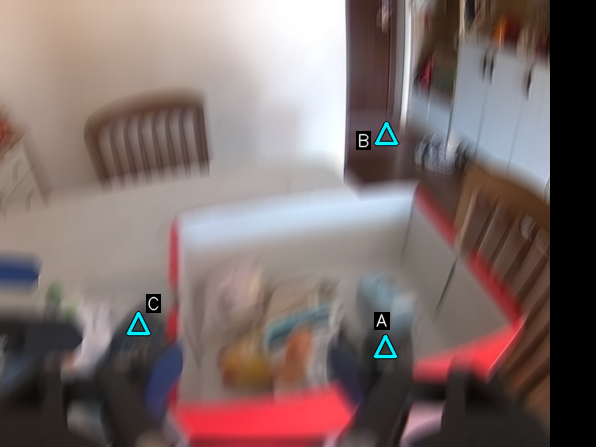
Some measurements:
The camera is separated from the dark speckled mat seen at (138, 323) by 378 millimeters.
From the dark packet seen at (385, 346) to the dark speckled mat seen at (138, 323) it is 279 millimeters.
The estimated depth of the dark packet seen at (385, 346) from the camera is 297 millimeters.
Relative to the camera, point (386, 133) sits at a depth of 2868 millimeters.
